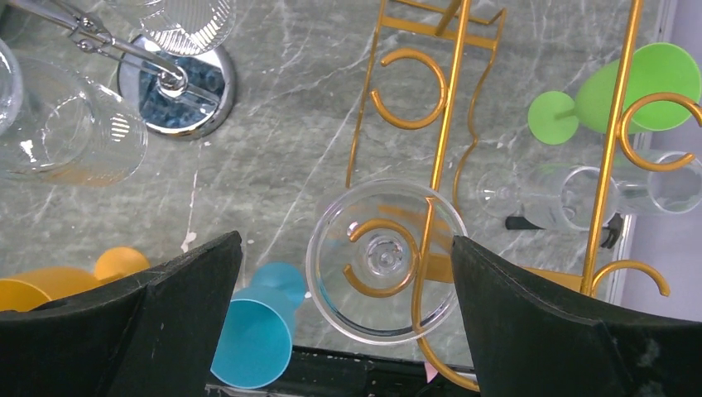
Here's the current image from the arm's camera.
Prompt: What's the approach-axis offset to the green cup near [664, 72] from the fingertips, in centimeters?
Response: Around 24.4 cm

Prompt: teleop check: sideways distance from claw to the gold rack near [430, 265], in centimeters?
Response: Right: 3.8 cm

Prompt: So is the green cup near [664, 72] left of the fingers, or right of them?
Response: Right

